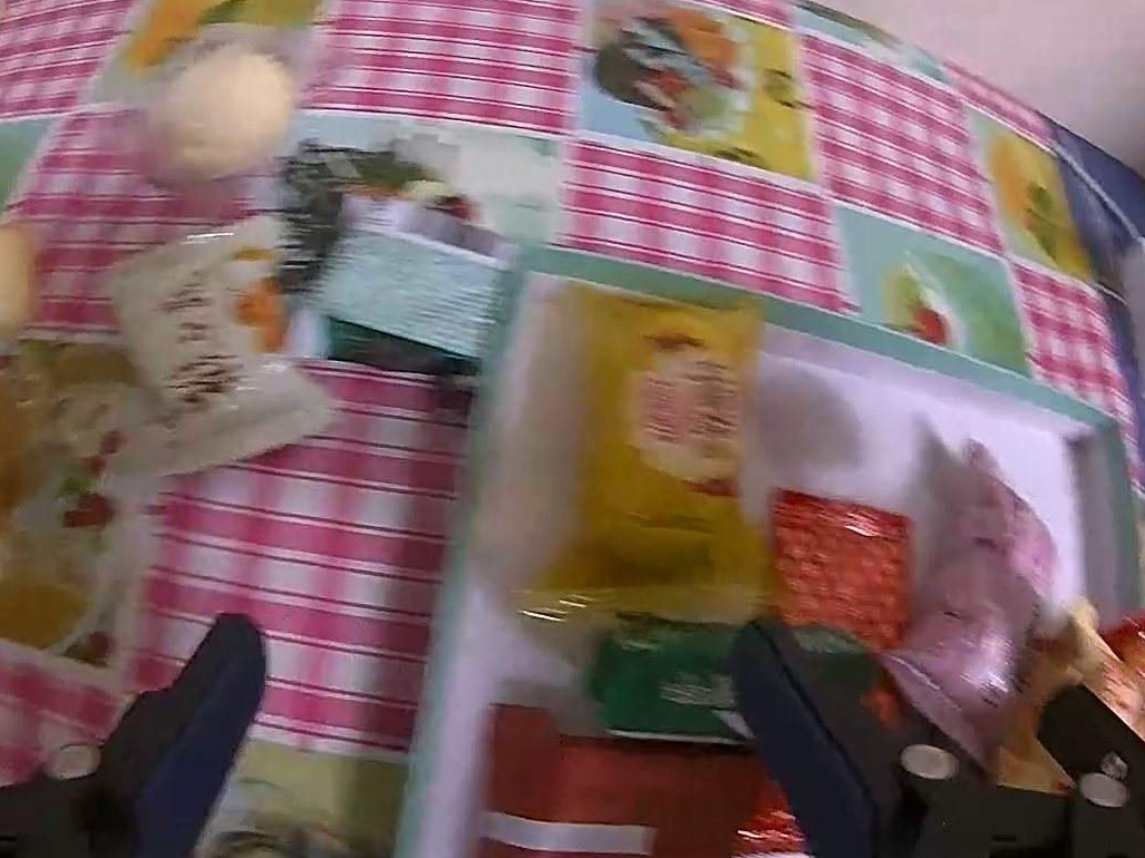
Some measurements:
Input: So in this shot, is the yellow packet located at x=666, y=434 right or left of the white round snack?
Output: right
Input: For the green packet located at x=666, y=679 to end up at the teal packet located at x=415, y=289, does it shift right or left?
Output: left
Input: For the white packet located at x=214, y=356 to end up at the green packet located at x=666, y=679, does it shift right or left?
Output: right
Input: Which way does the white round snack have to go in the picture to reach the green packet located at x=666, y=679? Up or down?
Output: down
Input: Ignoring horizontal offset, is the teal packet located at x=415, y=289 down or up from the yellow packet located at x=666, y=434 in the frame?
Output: up
